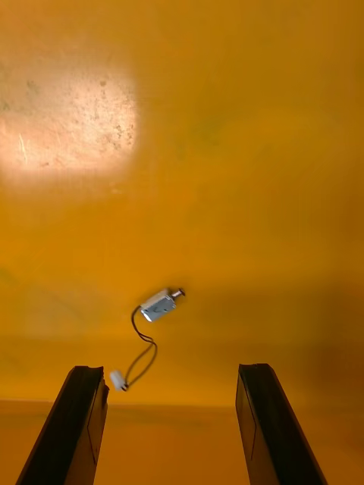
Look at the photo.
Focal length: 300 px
Measured from the camera, the spot at (312, 162) is 17 centimetres away.
Measured from the camera, the black lead at (158, 303) is 18 centimetres away.
From the lens, the spot at (117, 73) is about 16 centimetres away.
The spot at (140, 123) lies at roughly 16 centimetres from the camera.
